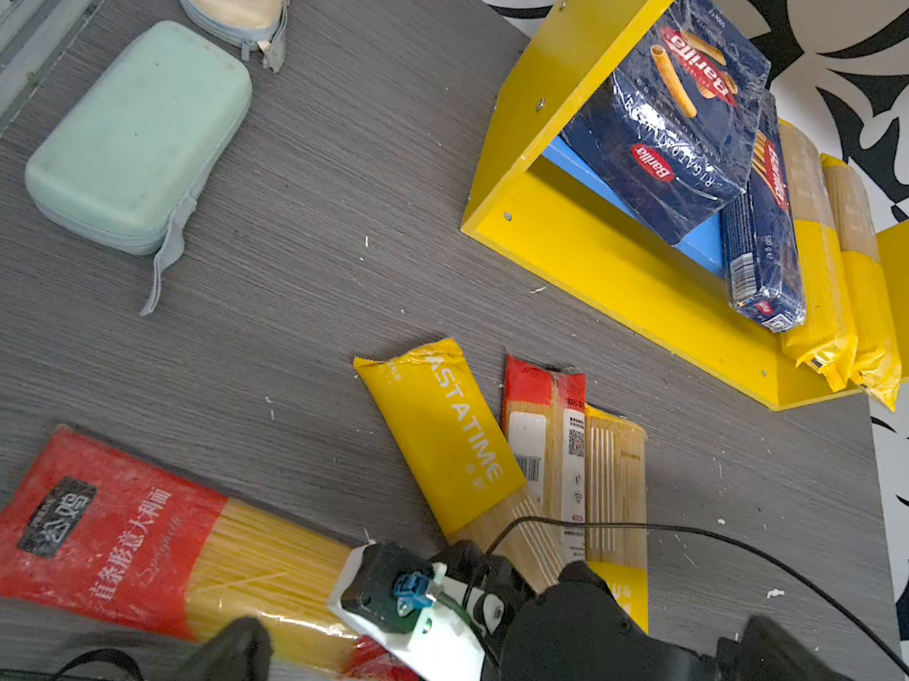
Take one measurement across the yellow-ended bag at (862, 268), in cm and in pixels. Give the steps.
Real span ≈ 28.4 cm
Endpoints: (848, 165), (880, 401)
Apparent span = sqrt((880 - 848)^2 + (401 - 165)^2) = 238 px
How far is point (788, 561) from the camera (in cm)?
62.1
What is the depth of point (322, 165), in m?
0.443
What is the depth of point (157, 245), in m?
0.338
